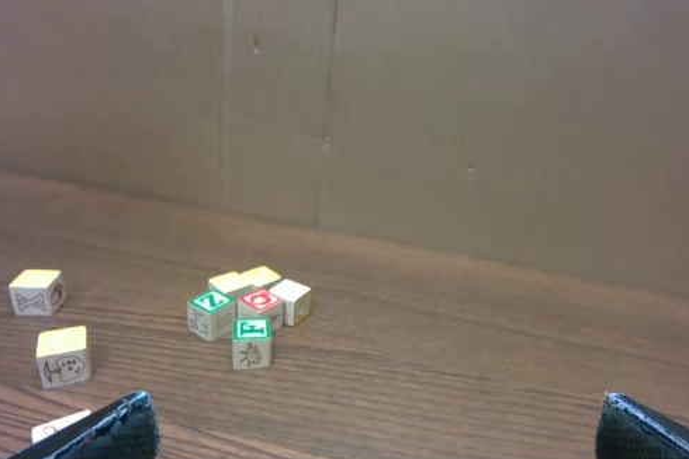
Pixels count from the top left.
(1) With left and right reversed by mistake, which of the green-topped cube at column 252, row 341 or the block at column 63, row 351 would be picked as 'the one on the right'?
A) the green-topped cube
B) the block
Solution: B
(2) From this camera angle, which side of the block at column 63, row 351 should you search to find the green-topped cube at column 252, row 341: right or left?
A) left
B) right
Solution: B
